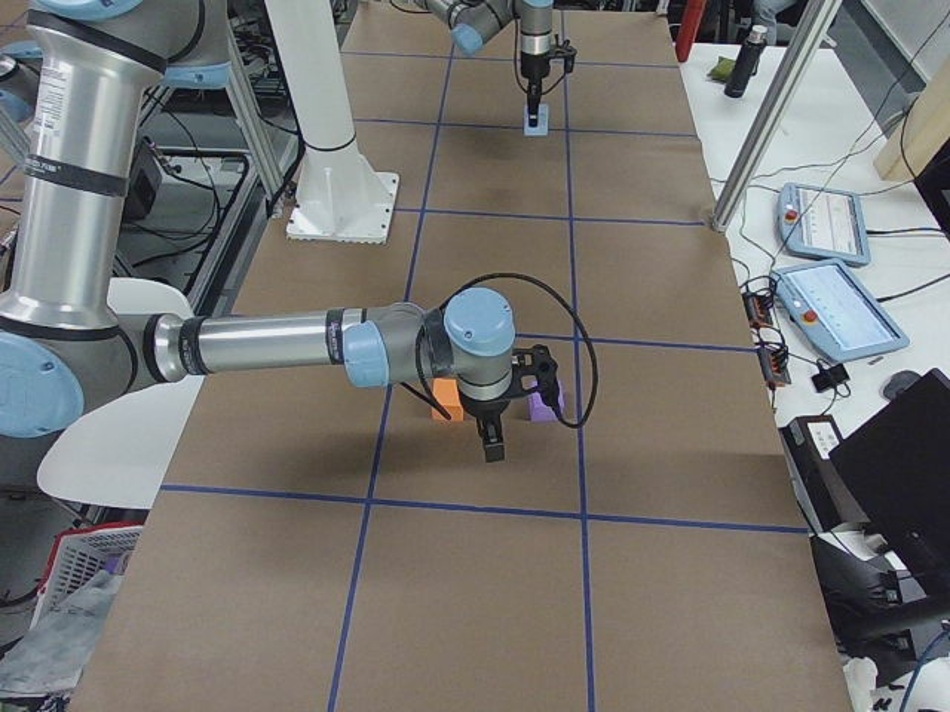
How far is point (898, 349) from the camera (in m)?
1.328
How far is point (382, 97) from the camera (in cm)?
178.0
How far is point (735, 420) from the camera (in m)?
1.114
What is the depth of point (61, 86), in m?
0.524
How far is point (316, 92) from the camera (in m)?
1.157
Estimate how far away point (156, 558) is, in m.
0.958
